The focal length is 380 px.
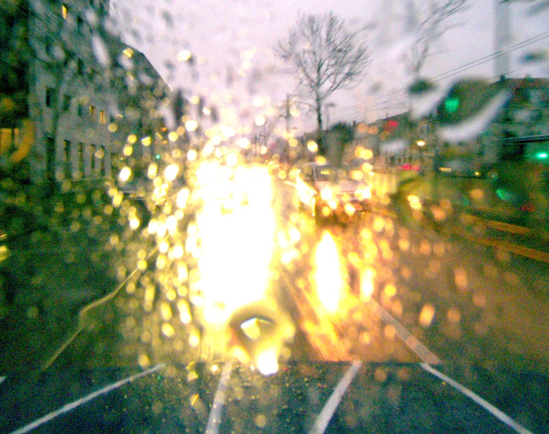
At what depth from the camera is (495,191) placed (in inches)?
323

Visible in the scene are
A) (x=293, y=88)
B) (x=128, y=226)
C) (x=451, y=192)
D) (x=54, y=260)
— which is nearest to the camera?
(x=54, y=260)

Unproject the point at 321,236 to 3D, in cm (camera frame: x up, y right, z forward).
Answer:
(-54, 135, 1190)

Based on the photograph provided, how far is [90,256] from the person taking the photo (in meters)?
6.94

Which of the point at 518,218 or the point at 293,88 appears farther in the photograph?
the point at 293,88

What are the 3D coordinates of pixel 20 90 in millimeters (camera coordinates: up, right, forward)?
(8401, -17143, 23043)

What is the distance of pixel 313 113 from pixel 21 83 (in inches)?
806

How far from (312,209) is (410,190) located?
9.59 ft

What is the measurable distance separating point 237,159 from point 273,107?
12893mm

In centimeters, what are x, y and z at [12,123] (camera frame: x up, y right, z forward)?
(622, -1769, 2321)

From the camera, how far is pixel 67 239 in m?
8.31

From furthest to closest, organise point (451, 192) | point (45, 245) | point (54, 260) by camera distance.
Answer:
point (451, 192), point (45, 245), point (54, 260)

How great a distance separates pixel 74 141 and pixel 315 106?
731 inches

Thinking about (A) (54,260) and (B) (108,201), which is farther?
(B) (108,201)

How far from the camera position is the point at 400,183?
12.5 metres

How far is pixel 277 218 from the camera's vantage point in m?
11.9

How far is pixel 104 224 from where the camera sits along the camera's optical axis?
1033 cm

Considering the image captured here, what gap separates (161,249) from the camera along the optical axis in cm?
800

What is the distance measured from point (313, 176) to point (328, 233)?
1777mm

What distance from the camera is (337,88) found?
24.4 m

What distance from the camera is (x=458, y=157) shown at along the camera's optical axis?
66.6 metres

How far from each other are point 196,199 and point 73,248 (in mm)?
11223
